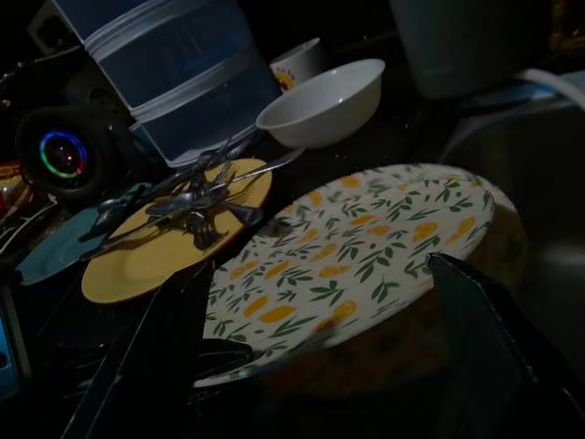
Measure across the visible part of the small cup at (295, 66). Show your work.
True span: about 7.3 cm
Endpoints: (276, 76), (322, 53)
Span in the image = sqrt((322 - 276)^2 + (76 - 53)^2) = 51 px
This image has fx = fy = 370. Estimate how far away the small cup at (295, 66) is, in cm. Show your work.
Distance = focal length * true span / span in the image = 370 * 7.3 / 51 = 53.0 cm
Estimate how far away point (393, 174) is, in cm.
25.2
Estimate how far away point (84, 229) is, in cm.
54.1
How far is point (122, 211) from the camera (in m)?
0.473
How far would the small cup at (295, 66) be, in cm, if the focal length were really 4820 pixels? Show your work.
Distance = focal length * true span / span in the image = 4820 * 7.3 / 51 = 689.9 cm
